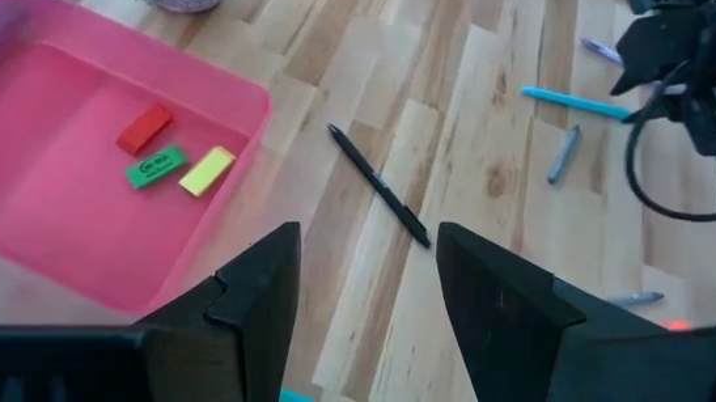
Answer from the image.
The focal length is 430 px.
how far the pink bin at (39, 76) from gripper fingers
I need it in cm. -> 39.5 centimeters
The gripper must shift which way to line up with the dark pen, left or right? -> right
